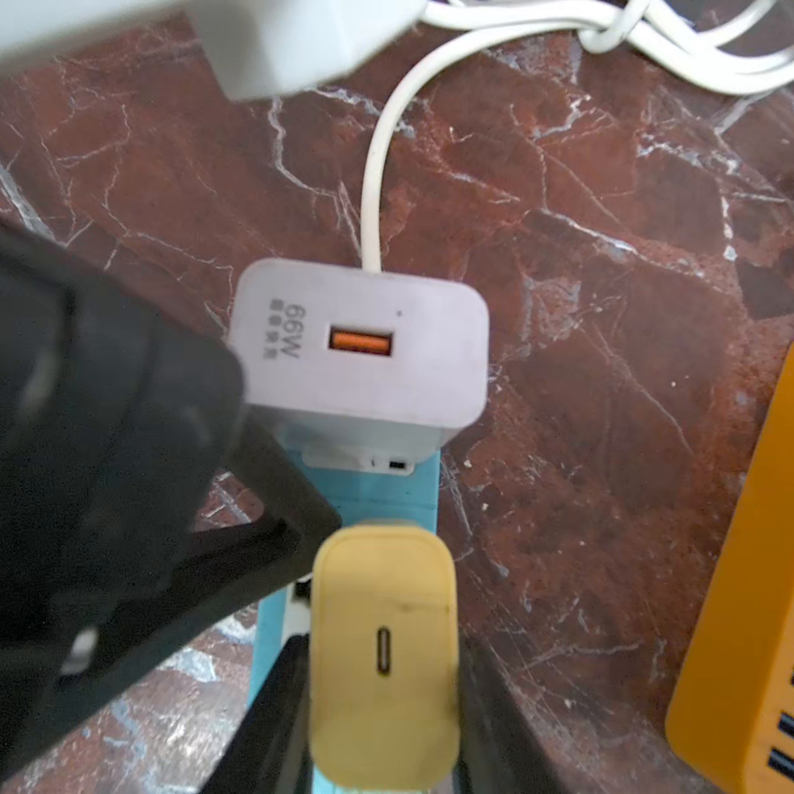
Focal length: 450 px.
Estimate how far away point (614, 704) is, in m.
0.152
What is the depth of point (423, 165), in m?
0.188
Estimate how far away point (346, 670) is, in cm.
8.2
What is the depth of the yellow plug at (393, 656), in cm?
8.2
